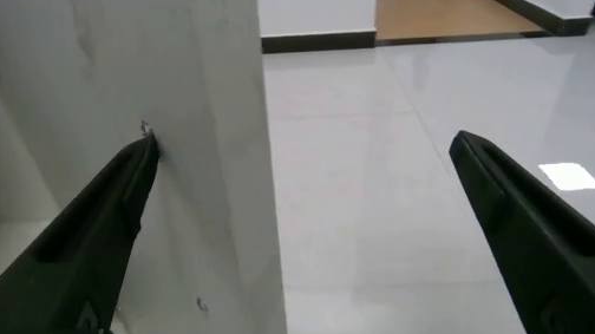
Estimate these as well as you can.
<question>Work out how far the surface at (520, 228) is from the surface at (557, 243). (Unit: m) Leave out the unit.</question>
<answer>0.011</answer>
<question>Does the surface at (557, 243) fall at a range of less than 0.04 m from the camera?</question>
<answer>no</answer>
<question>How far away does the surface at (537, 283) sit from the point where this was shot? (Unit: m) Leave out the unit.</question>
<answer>0.086</answer>
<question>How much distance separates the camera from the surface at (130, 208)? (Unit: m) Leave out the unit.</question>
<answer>0.096</answer>
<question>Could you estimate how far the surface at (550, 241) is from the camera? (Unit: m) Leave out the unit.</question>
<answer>0.080</answer>
